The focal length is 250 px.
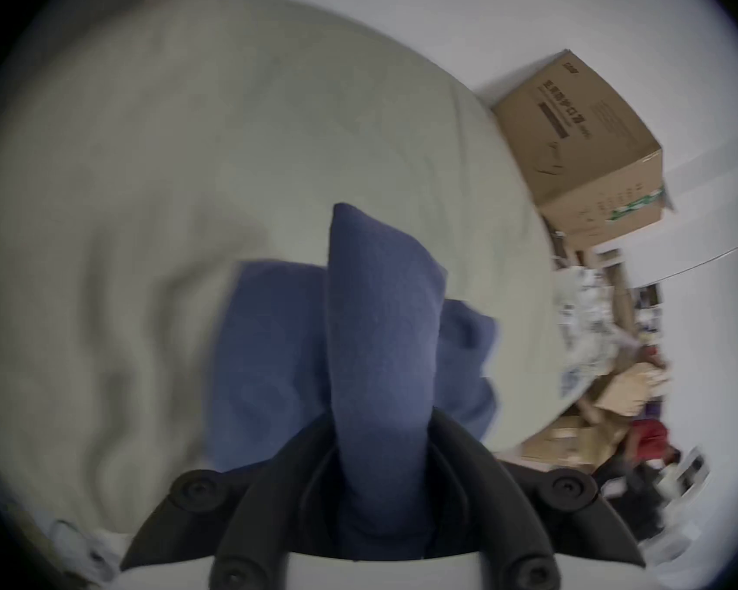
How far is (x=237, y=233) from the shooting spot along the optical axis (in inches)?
7.01

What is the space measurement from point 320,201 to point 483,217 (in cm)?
30.4

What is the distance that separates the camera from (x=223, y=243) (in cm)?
17.0

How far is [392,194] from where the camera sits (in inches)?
11.05

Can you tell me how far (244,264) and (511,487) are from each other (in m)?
0.200

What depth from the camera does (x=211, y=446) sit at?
129mm

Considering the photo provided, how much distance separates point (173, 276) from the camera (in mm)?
144

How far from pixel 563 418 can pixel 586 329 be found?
35.80 inches

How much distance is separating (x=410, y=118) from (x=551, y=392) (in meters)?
0.634

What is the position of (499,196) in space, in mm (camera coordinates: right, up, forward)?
(286, 219, 467)

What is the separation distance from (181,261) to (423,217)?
0.873 ft

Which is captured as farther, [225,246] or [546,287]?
[546,287]

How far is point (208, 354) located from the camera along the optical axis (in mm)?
147

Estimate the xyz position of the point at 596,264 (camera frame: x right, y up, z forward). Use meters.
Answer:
(1.296, 0.169, 1.004)

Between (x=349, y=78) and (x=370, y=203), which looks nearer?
(x=370, y=203)

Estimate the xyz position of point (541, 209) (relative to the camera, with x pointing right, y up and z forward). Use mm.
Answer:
(558, 277, 641)

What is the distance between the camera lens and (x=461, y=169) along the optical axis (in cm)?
40.0

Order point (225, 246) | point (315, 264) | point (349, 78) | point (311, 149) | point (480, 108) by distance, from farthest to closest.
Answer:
point (480, 108), point (349, 78), point (311, 149), point (315, 264), point (225, 246)

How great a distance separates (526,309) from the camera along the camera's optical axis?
0.410 meters

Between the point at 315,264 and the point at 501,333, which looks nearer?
the point at 315,264

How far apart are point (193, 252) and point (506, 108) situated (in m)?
1.189

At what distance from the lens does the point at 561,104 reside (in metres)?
0.520

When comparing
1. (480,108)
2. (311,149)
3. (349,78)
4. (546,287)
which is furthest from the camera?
(480,108)
